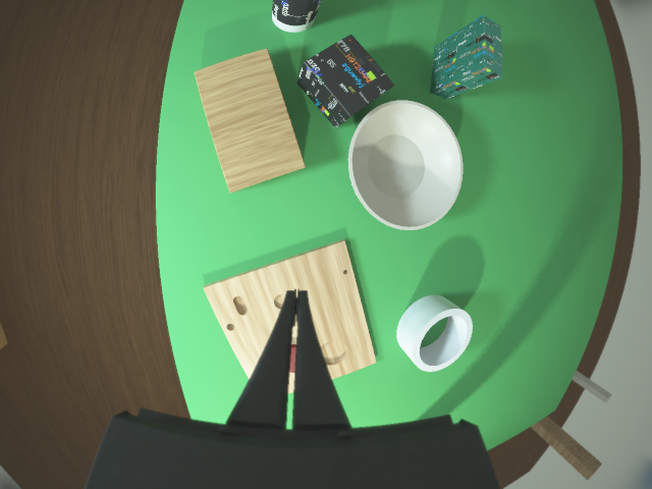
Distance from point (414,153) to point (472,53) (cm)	13.7 cm
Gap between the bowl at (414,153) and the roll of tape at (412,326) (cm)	10.7 cm
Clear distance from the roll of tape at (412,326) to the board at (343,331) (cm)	3.8 cm
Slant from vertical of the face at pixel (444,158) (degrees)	42 degrees
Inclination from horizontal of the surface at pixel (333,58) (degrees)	0 degrees
